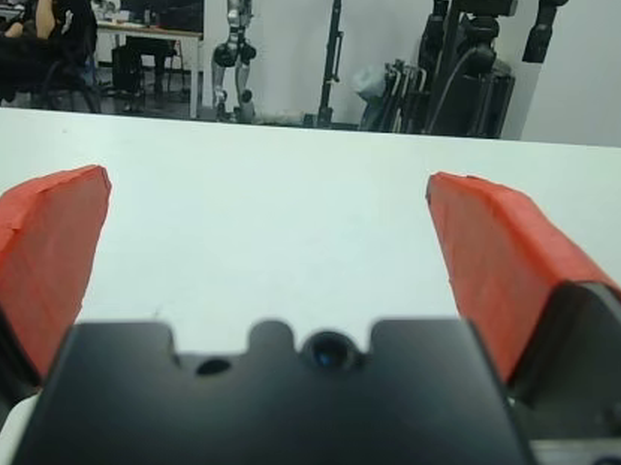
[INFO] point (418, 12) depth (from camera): 3.1 m.
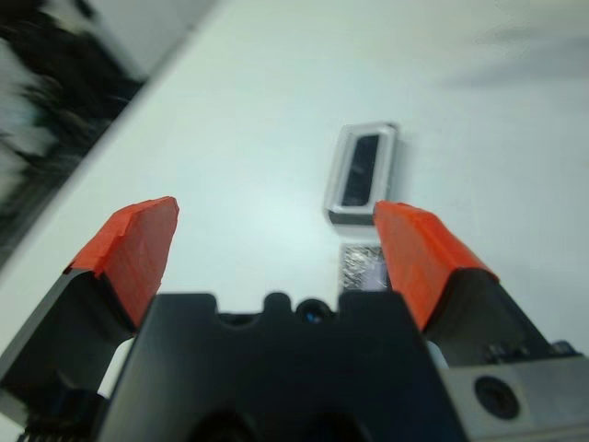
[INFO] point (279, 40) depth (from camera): 0.6 m.
